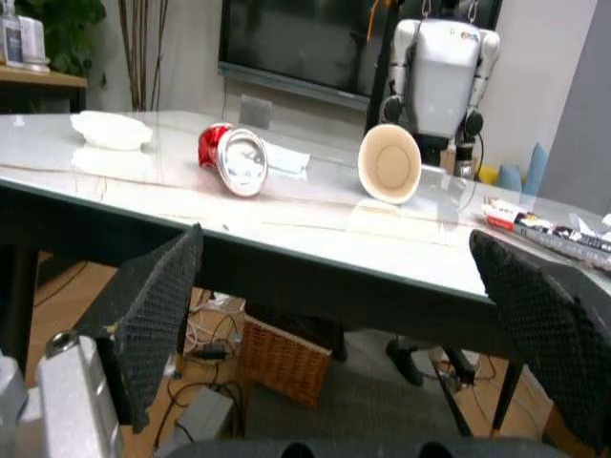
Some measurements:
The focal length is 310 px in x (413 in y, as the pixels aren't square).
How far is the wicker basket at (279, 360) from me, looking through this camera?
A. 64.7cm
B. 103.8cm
B
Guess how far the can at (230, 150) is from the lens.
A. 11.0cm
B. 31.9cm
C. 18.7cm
B
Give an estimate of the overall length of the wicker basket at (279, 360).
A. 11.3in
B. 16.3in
A
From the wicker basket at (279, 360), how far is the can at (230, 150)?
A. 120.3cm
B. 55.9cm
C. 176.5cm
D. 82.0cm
D
